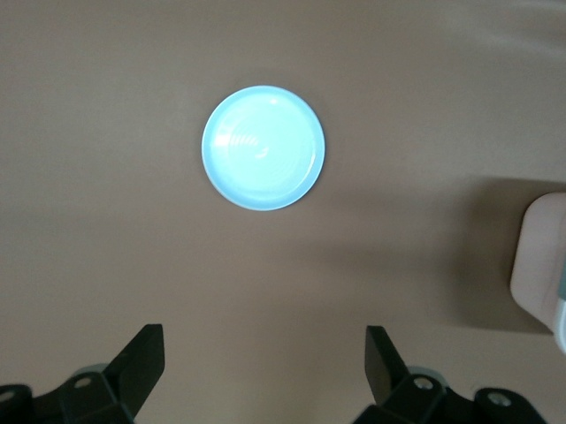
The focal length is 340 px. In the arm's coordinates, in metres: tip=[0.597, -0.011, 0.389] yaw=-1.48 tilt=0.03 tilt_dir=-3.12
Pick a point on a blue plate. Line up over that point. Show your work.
Blue plate: at (262, 137)
Going straight down, the gripper lands at: (280, 225)
Error right in the picture ≈ -0.026 m
Error up in the picture ≈ 0.139 m
Picture right, in the arm's axes = (cos(yaw), sin(yaw)) = (cos(-1.48), sin(-1.48)) = (0.091, -0.996)
Picture up, in the arm's axes = (-sin(yaw), cos(yaw)) = (0.996, 0.091)
Move = error right · picture right + error up · picture up = -0.026 · (0.091, -0.996) + 0.139 · (0.996, 0.091) = (0.136, 0.039) m
New position = tip + move = (0.597, -0.011) + (0.136, 0.039) = (0.733, 0.028) m
Distance to move = √(0.136² + 0.039²) = 0.141 m
Lined up before the move (within 0.02 m)? 0.141 ≥ 0.02, so no
